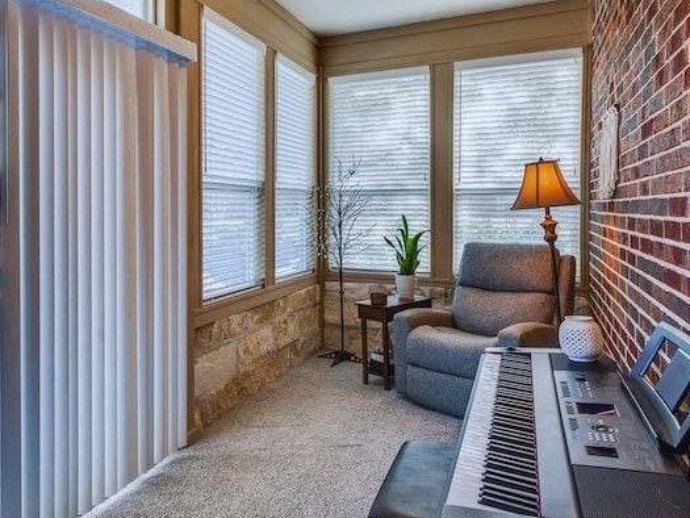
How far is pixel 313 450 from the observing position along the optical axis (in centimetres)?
291

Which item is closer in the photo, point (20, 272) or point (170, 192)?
point (20, 272)

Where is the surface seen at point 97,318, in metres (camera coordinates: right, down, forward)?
(-1.05, 0.25, 2.20)

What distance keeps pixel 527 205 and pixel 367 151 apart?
1766mm

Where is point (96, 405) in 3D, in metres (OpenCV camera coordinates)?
(-1.06, 0.63, 2.22)

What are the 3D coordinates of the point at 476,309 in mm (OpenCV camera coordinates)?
(932, 358, 3833)

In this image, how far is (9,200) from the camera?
5.96 ft

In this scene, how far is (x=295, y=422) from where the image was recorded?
3268mm

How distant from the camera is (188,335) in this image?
113 inches

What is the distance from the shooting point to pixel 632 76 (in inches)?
93.8

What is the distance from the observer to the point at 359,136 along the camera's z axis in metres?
4.63

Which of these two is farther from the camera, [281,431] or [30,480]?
[281,431]

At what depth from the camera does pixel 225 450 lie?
9.41 ft

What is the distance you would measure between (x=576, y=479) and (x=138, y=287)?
1.96 m

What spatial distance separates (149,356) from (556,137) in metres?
3.33

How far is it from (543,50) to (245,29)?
2.25m

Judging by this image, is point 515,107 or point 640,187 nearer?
point 640,187

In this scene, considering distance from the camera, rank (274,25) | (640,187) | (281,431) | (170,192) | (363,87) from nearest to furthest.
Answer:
(640,187)
(170,192)
(281,431)
(274,25)
(363,87)

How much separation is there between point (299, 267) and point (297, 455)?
1.90 m

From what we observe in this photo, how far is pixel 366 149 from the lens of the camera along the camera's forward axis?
182 inches

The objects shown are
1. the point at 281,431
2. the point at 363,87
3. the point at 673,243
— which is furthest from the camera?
the point at 363,87

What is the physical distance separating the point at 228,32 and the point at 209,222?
48.6 inches

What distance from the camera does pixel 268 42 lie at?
3799mm
